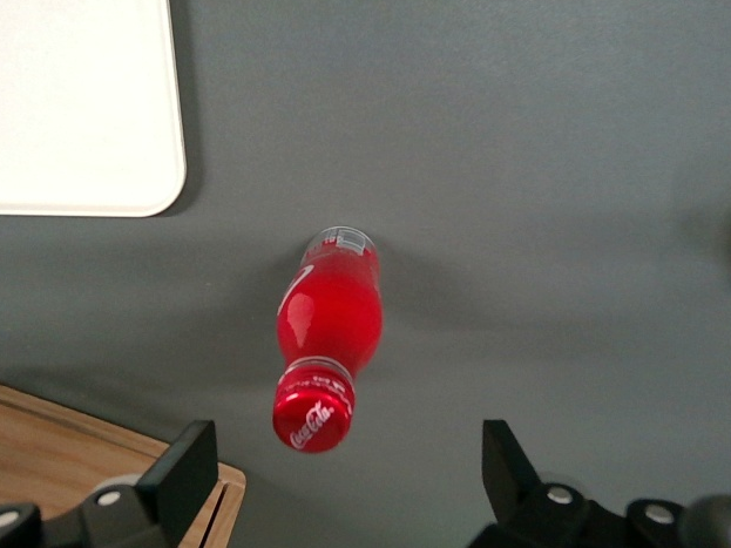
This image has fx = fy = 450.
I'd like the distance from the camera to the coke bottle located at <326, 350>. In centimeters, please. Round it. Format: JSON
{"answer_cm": 17}
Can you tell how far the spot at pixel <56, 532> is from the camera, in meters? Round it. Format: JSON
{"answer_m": 0.09}
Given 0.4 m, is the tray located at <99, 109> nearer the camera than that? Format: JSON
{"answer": true}
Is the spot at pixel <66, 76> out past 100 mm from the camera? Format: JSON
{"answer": true}
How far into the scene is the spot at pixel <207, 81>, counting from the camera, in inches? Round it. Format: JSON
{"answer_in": 11}
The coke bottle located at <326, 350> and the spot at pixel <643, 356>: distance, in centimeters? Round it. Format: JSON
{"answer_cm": 29}
